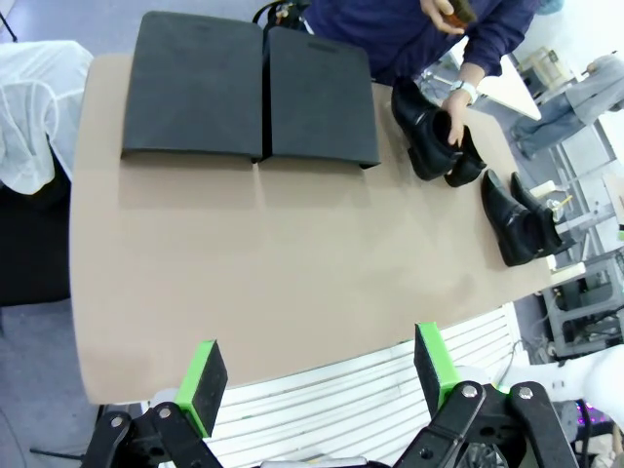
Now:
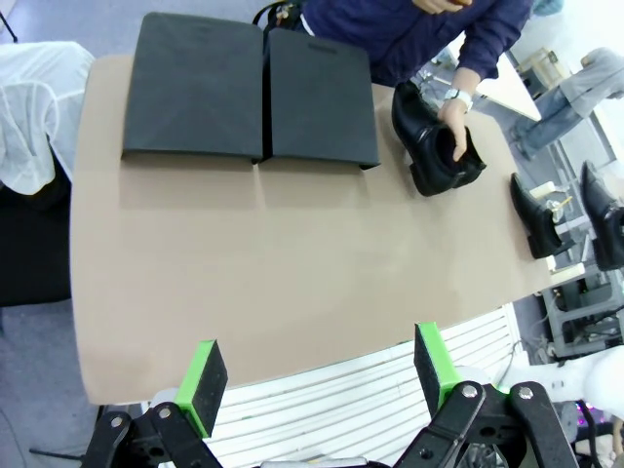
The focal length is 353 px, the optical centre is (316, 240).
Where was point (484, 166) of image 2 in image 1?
[483, 165]
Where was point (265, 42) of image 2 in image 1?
[265, 41]
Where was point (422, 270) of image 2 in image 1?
[422, 269]
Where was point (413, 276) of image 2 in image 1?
[413, 275]
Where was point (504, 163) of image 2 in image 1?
[504, 162]
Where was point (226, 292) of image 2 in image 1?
[226, 292]
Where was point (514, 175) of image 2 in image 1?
[514, 174]
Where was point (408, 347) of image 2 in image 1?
[407, 347]
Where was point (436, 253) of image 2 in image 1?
[436, 252]
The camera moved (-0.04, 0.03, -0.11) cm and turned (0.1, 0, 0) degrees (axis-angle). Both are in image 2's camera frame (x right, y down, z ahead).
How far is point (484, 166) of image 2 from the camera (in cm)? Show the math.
Match in image 1: (483, 165)
Lens distortion: too large to triangulate
Depth by eye ~ 75.4 cm
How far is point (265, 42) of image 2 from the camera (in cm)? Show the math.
Match in image 1: (265, 41)
Lens distortion: too large to triangulate
Depth by eye ~ 56.9 cm
